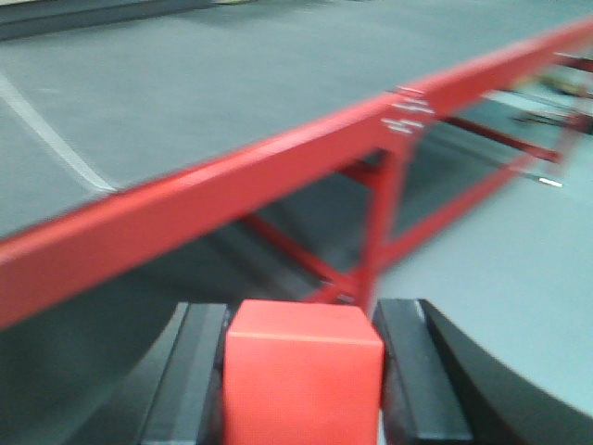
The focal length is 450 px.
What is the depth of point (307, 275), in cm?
166.2
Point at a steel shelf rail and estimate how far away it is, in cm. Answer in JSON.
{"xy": [107, 236], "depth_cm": 59.4}
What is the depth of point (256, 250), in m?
1.789
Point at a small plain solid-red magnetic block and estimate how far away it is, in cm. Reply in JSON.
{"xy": [303, 362], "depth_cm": 9.8}
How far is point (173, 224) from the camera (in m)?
0.658
